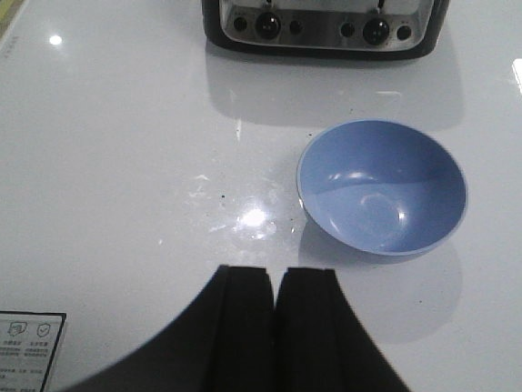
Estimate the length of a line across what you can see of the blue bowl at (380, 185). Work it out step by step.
True span ≈ 13.2 cm
Edge pixels: (302, 155), (461, 219)
Span in the image = √((461 - 302)² + (219 - 155)²) = 171 px
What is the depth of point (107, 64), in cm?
51.7
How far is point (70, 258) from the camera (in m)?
0.375
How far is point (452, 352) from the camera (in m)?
0.335
